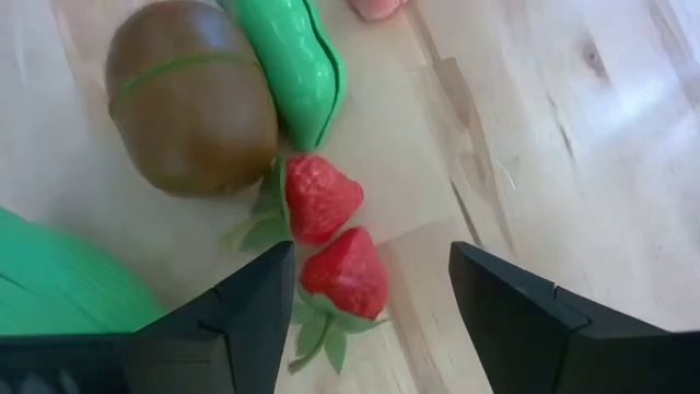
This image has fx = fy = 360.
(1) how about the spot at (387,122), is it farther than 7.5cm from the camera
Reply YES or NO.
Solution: YES.
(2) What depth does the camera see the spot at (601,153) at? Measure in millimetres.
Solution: 153
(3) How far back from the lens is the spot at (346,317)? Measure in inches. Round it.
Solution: 5
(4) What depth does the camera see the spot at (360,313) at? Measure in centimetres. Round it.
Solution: 12
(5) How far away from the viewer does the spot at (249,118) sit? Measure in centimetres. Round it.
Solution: 11
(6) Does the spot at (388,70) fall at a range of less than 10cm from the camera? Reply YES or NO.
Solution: NO.
